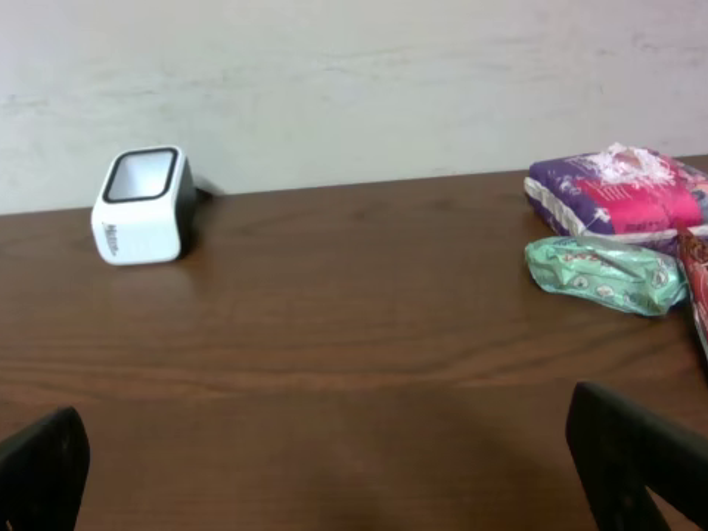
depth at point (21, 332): 40.0 cm
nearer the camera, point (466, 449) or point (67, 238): Point (466, 449)
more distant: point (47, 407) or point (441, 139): Point (441, 139)
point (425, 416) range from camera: 30.4 cm
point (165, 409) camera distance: 31.8 cm
